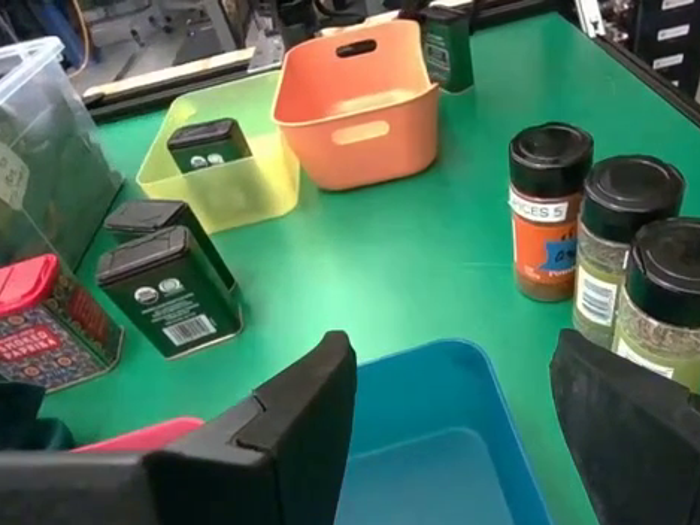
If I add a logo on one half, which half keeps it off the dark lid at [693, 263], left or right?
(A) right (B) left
(B) left
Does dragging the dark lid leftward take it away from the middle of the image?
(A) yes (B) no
(B) no
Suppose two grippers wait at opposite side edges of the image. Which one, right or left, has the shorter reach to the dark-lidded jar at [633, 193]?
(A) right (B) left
(A) right
